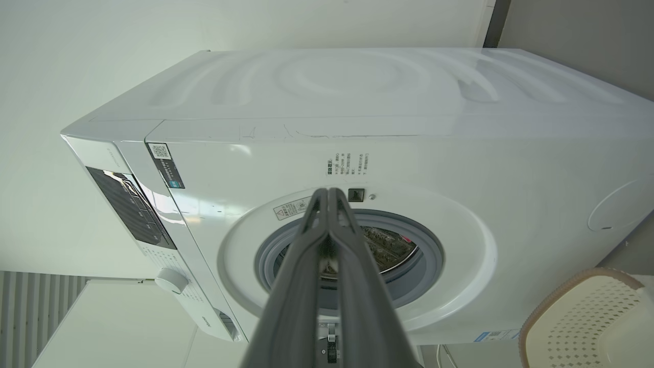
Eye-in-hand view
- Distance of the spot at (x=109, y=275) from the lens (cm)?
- Approximately 143.5 cm.
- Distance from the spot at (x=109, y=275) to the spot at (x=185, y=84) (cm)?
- That's roughly 162.1 cm.
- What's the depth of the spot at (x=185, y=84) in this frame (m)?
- Its depth is about 0.423 m.
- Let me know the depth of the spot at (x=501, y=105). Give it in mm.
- Maybe 339 mm.
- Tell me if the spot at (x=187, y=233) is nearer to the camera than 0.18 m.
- no
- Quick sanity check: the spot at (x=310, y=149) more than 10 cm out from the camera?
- yes
